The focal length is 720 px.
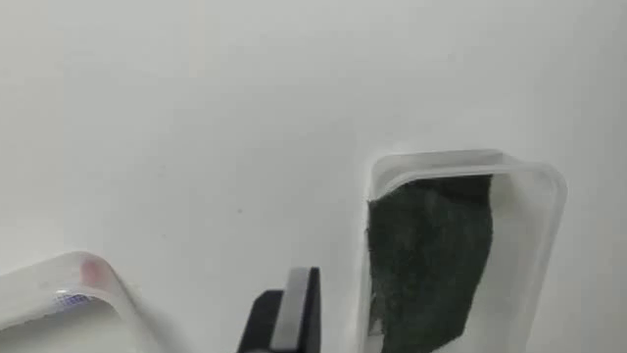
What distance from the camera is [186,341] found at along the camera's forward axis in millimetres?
432

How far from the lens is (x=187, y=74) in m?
0.357

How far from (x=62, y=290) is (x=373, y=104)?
0.610ft

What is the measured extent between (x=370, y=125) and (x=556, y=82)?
111 millimetres

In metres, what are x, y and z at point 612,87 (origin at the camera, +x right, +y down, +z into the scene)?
(0.177, -0.053, 0.412)

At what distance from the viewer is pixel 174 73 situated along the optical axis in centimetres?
35.6

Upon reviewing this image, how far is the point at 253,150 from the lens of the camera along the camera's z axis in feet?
1.256

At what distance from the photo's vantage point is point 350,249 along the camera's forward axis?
426 mm

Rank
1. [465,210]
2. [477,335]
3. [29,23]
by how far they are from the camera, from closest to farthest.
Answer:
[29,23] < [465,210] < [477,335]

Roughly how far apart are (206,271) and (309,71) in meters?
0.130

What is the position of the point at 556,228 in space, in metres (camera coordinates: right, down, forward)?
(0.155, 0.033, 0.444)

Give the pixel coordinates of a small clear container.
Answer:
(535, 280)

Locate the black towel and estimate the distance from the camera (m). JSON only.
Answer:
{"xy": [425, 250], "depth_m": 0.366}

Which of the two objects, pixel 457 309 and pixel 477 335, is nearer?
pixel 457 309

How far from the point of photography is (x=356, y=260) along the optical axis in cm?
43.0

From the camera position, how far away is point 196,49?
0.353 m

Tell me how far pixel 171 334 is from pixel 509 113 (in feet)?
0.773

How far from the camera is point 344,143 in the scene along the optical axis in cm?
39.2

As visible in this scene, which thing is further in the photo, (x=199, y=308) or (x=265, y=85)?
(x=199, y=308)
